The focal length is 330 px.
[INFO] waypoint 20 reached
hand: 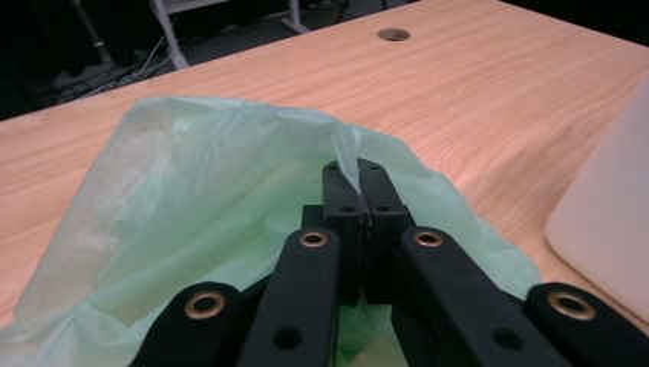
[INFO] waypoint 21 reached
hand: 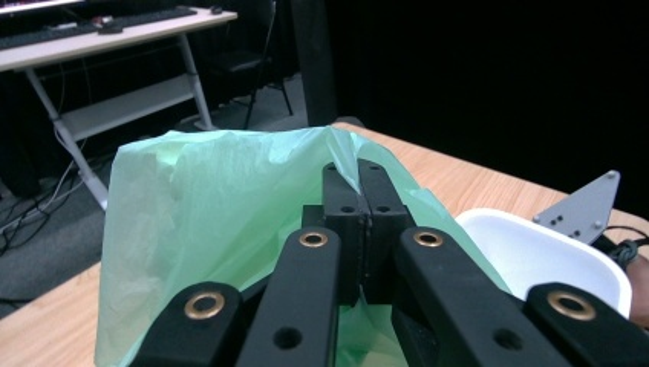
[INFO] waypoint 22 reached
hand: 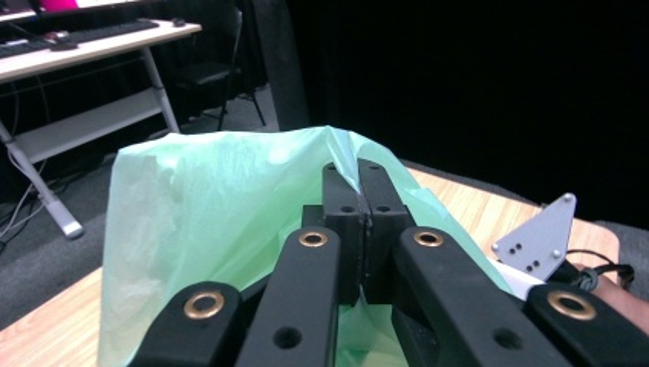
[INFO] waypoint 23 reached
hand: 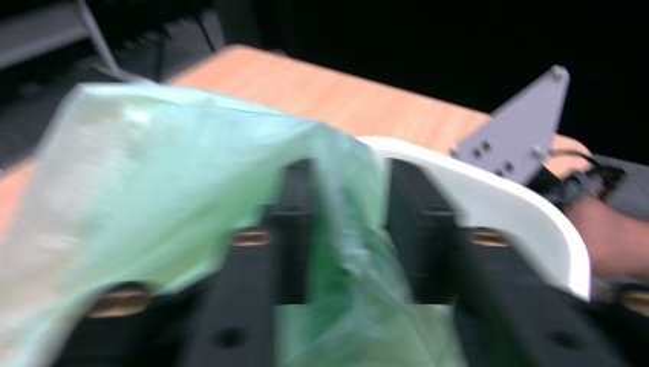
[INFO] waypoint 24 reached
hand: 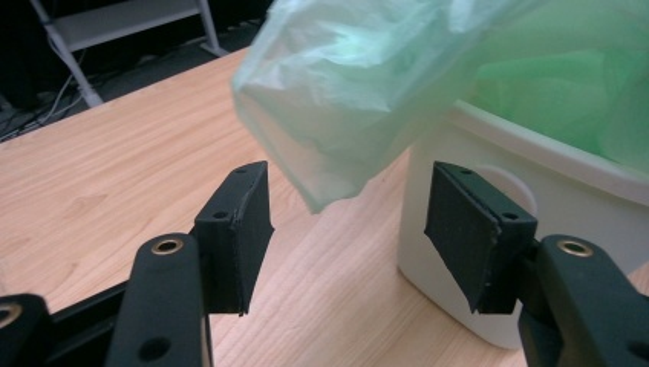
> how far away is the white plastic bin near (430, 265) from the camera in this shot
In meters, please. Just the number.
0.213
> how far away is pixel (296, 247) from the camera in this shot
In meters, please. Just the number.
0.269
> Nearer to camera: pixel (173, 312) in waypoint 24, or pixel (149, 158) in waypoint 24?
pixel (173, 312) in waypoint 24
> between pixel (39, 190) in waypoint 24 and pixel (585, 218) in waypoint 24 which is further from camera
pixel (39, 190) in waypoint 24
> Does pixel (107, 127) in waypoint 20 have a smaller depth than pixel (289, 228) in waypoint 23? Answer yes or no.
no
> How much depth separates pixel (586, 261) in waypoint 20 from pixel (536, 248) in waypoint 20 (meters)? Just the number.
0.033
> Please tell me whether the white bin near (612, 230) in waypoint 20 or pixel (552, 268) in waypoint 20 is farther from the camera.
pixel (552, 268) in waypoint 20
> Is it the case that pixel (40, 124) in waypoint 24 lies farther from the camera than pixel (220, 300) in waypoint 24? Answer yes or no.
yes
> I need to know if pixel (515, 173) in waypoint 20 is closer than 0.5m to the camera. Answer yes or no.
yes
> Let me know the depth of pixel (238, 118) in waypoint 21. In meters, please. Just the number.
2.325
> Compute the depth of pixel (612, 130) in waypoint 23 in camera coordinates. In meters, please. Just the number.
0.873
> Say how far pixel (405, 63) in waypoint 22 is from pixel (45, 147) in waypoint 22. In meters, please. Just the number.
1.750
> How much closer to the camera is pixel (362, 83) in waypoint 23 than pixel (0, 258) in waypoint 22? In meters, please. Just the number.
0.951
